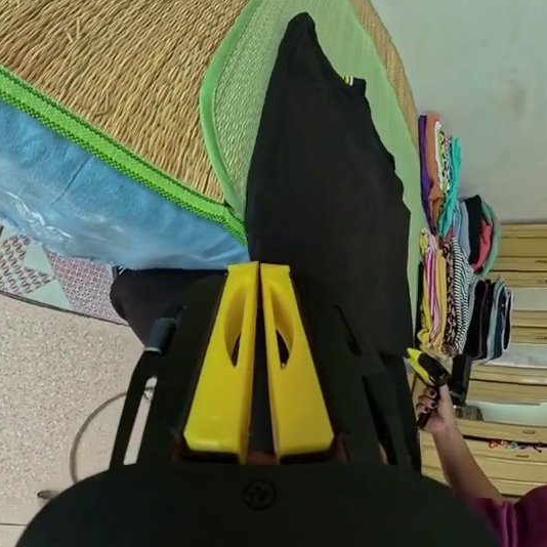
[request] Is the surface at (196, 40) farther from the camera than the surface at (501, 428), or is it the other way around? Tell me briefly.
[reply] That's the surface at (501, 428).
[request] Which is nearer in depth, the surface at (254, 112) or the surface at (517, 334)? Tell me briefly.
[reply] The surface at (254, 112), it seems.
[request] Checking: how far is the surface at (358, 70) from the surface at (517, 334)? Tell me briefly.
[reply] Approximately 114.2 inches.
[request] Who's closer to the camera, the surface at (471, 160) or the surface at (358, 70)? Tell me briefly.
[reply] The surface at (358, 70), by the look of it.
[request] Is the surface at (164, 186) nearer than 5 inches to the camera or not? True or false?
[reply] false
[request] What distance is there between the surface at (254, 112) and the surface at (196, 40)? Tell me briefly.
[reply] It comes to 5.5 inches.
